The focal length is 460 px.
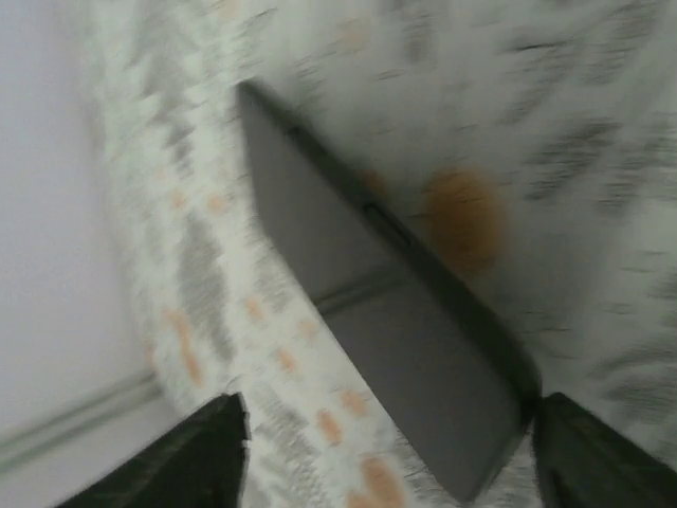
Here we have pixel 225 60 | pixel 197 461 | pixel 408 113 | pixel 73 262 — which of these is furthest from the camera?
pixel 73 262

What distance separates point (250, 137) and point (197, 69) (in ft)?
0.283

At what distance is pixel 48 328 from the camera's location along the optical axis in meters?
0.496

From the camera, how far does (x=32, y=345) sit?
1.623 ft

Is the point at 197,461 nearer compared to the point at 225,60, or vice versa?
the point at 197,461

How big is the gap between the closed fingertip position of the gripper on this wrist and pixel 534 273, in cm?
5.2

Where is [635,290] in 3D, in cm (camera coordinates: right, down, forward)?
(6.5, 0.8, 9.4)

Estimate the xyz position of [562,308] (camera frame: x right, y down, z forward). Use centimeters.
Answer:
(5.6, 1.4, 11.0)

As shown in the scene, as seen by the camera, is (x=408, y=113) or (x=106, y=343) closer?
(x=408, y=113)

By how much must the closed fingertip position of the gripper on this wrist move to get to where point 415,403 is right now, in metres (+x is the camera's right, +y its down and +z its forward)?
(0.011, 0.008, 0.033)

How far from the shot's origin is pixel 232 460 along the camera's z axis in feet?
0.291

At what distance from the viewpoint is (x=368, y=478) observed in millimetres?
224

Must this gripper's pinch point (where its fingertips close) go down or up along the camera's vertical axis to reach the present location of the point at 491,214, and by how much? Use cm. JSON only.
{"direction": "up", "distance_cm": 4.5}

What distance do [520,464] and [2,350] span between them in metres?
0.517

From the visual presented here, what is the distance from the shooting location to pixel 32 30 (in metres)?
0.366

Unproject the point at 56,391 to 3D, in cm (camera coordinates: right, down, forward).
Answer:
(-31.5, 15.4, 54.2)

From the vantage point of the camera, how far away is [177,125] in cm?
27.0

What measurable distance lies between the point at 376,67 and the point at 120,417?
576mm

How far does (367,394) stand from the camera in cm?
19.9

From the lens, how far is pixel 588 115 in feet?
0.297

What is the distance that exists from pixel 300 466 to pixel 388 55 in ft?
0.831

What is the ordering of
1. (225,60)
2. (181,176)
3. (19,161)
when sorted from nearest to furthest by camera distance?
(225,60) → (181,176) → (19,161)

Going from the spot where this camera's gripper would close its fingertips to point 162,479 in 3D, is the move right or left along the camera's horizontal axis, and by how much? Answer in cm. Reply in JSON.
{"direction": "left", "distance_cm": 3.5}

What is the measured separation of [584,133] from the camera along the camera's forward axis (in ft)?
0.303

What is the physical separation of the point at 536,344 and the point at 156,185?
0.961ft

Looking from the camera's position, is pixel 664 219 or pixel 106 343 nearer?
pixel 664 219

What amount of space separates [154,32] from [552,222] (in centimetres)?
23.5
